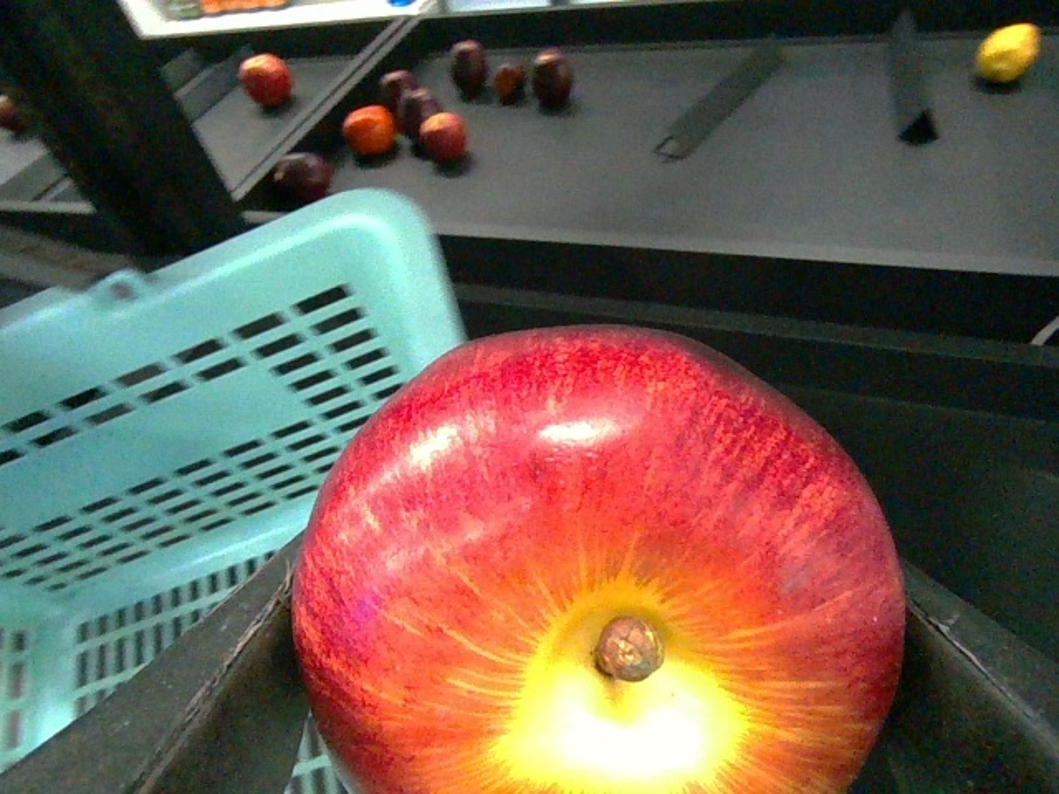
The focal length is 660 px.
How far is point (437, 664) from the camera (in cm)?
6.5
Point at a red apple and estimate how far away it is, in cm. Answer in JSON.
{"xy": [596, 564], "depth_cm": 6.5}
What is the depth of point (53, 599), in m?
0.388
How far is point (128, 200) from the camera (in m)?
0.824
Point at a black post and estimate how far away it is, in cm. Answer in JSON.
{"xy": [108, 124], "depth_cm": 75.6}
